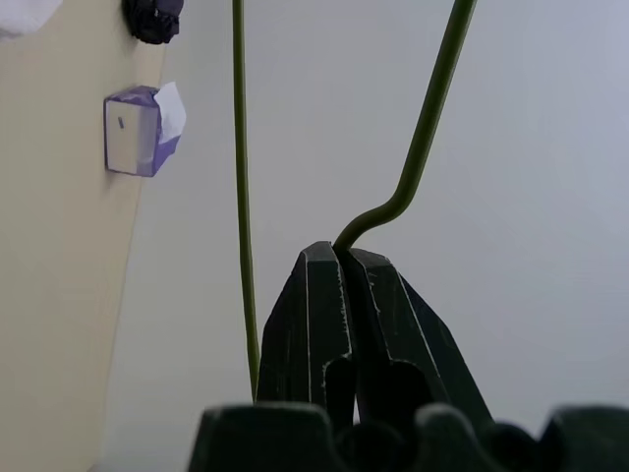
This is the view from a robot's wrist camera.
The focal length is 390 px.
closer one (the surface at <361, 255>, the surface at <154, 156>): the surface at <361, 255>
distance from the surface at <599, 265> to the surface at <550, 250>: 9.9 cm
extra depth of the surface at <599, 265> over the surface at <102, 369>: 10.5 cm
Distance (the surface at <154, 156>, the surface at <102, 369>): 34.5 cm
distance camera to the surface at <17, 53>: 28.8 cm
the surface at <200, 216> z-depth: 65.9 cm
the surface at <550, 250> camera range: 68.7 cm
